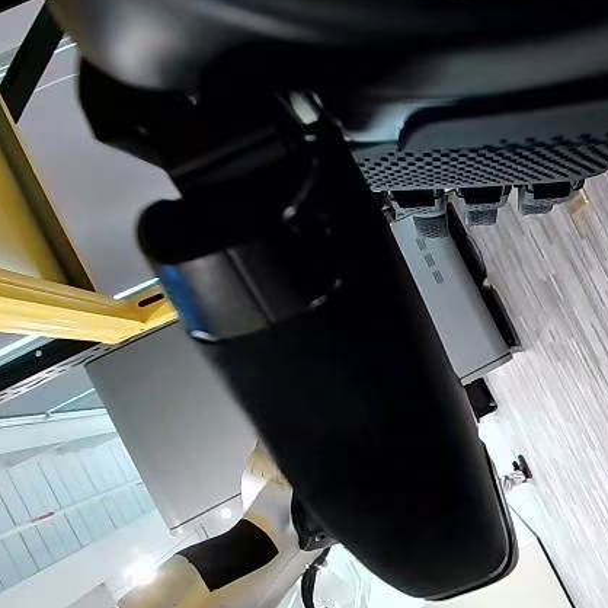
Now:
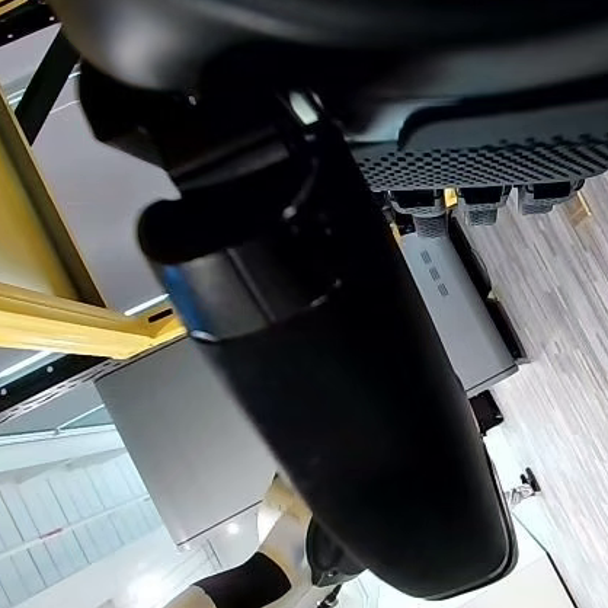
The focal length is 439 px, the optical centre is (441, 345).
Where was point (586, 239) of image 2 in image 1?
[583, 227]
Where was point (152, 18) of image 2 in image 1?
on the gripper
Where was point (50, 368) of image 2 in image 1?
[38, 353]
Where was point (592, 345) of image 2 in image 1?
[587, 334]
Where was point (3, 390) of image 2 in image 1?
out of view
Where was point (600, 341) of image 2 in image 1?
[594, 330]
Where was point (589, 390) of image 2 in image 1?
[583, 379]
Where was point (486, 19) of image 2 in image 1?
on the gripper
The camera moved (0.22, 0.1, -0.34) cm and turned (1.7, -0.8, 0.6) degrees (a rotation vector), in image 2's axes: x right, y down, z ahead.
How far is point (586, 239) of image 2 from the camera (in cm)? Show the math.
In image 1: (583, 227)
Lens distortion: small
Without the rotation = (583, 227) rotated by (-1.7, 0.8, -0.6) degrees = (588, 239)
Disparity in x = 588 − 586 = 2 px, too small to triangulate
Depth ≈ 123.5 cm
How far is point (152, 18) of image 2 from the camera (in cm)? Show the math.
In image 1: it moves with the camera, so can't triangulate
Depth ≈ 3.6 cm
